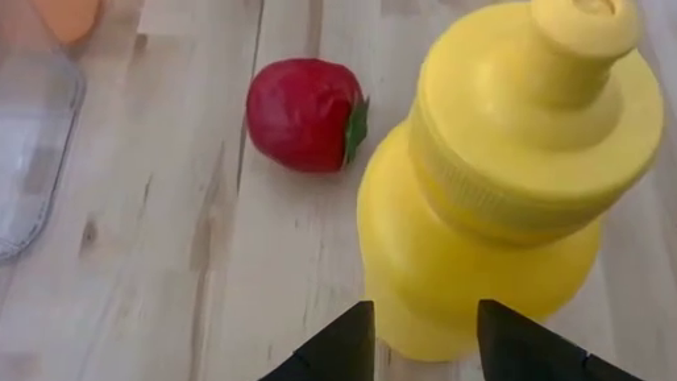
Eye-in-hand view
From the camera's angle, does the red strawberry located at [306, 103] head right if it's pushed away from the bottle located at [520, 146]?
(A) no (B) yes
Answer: (A) no
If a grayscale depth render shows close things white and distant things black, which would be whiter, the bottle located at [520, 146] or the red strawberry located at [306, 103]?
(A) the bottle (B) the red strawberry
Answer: (A) the bottle
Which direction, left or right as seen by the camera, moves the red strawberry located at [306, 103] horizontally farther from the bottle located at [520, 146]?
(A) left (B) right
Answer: (A) left
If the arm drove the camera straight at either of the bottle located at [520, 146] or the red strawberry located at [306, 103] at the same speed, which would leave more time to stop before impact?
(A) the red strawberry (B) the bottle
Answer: (A) the red strawberry
